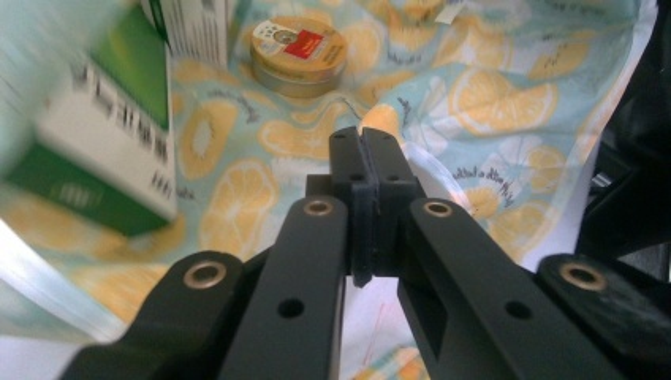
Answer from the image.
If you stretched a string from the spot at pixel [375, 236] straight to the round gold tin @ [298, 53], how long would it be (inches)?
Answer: 8.9 inches
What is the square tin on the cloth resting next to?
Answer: The tin is round, not square.
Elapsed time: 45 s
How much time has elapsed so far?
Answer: So far, 45 seconds have elapsed.
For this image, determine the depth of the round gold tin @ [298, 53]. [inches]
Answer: 10.9 inches
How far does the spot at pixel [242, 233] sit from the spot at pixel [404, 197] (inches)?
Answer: 5.9 inches
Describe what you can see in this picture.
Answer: My dark gripper, with its fingers together, is over a rumpled fruit-patterned cloth that has a round tin and green-and-white cartons on it.
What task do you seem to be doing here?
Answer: I may be about to handle something on the patterned cloth, but my fingers are closed and the exact task isn't clear.
